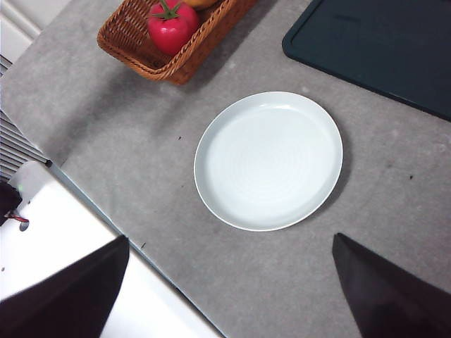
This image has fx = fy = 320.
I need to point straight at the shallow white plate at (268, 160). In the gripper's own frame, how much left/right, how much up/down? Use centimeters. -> right: 4.7 centimeters, down: 6.3 centimeters
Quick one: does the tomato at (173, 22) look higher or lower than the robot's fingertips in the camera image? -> higher
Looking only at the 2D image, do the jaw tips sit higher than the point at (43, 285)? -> yes
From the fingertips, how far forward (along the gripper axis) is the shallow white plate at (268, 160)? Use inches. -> 10.7 inches
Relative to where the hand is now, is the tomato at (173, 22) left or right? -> left
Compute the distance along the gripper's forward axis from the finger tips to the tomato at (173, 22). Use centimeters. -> 40.3 centimeters
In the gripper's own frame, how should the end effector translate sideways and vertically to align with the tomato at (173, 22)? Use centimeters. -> left: 8.4 centimeters, up: 10.1 centimeters
